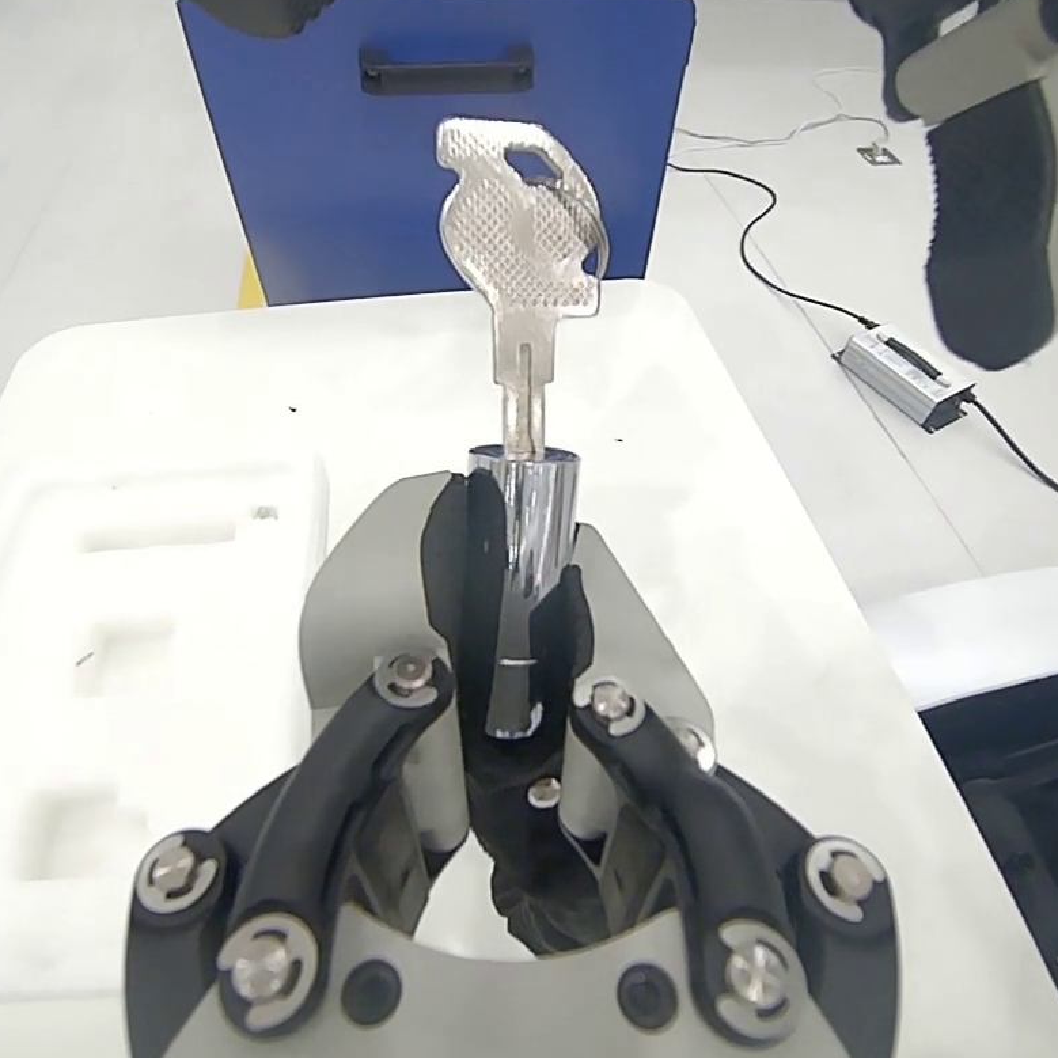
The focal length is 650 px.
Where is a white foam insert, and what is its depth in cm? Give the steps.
Location: (113, 687)
Edge pixels: (20, 999), (188, 469)
Apparent span = sqrt((188 - 20)**2 + (999 - 469)**2) = 556 px
True span ~ 29.4 cm
Distance from the camera = focal length * true span / apparent span = 650 * 29.4 / 556 = 34.4 cm
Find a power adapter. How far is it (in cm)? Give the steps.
Location: (873, 359)
Edge pixels: (849, 339), (960, 414)
Apparent span = sqrt((960 - 849)**2 + (414 - 339)**2) = 134 px
True span ~ 29.2 cm
Distance from the camera = focal length * true span / apparent span = 650 * 29.2 / 134 = 141.6 cm
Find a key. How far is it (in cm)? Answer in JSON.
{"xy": [518, 239], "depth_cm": 10.9}
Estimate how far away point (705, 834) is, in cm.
7.1
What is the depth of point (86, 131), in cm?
214.2
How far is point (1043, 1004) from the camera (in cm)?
28.2
